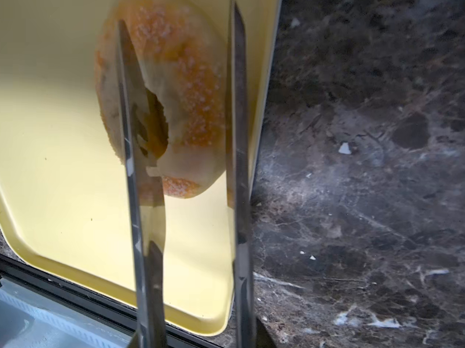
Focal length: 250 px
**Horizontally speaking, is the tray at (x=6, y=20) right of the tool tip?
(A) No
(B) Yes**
A

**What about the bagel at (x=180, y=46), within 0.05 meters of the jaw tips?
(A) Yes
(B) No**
B

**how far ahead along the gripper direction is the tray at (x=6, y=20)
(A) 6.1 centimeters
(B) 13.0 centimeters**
B

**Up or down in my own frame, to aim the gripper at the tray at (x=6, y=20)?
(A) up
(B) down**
A

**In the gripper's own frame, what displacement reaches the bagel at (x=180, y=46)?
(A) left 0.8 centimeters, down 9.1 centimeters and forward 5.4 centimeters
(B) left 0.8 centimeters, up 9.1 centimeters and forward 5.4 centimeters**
B

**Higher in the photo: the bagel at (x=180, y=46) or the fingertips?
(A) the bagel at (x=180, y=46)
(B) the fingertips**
A

